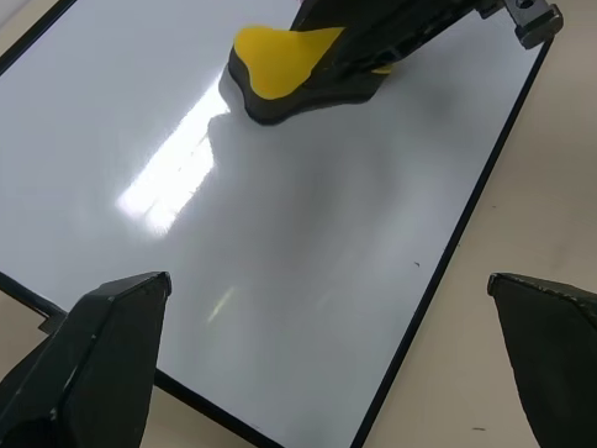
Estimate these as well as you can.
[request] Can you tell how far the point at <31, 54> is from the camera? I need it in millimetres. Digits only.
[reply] 176
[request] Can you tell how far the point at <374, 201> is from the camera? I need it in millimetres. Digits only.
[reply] 215
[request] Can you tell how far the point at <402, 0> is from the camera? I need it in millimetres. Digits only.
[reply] 187
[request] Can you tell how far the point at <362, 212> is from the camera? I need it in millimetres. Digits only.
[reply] 212
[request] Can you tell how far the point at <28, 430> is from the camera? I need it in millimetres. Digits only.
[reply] 56
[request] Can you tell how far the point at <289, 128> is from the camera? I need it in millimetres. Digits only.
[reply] 209
